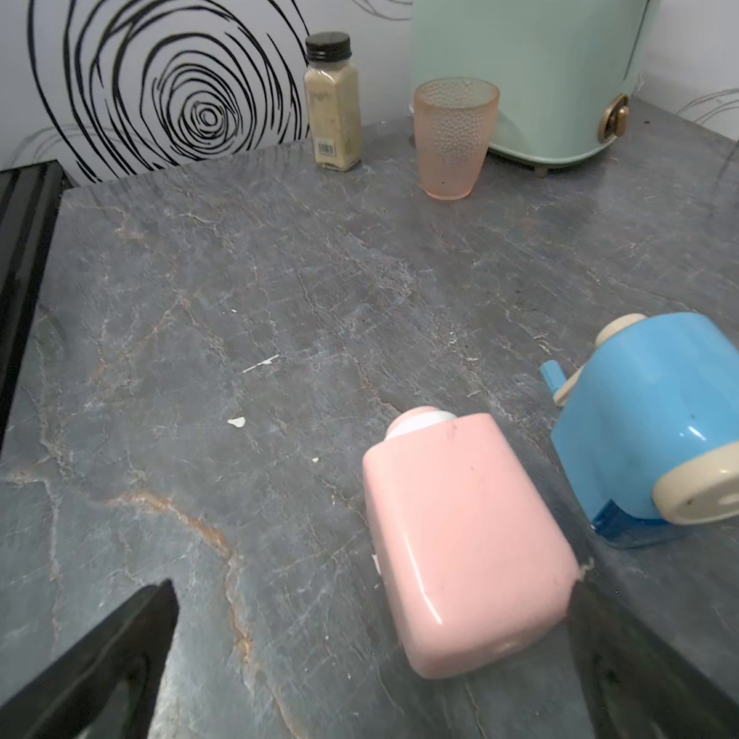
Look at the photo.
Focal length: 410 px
Would the jaws have to travel up or down in the wrist-cam image to be aimed directly at the spice jar @ (332, 75)?

up

how much left or right till im lined up with the spice jar @ (332, 75)
Measure in mm.

left: 41

